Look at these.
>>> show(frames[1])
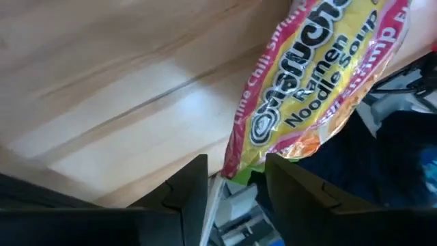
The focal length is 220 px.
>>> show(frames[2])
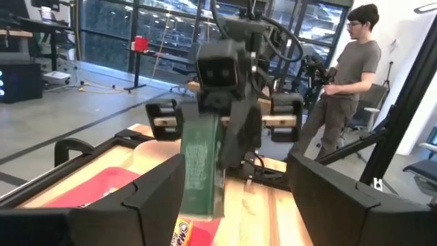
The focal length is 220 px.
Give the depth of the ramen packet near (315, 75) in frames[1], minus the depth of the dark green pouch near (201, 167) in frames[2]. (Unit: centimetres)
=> -5.5 centimeters
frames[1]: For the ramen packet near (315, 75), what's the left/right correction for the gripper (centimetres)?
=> 3.9 centimeters to the right
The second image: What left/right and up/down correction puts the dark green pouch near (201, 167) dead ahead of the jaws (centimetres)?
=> 2.4 centimeters to the left, then 3.2 centimeters down
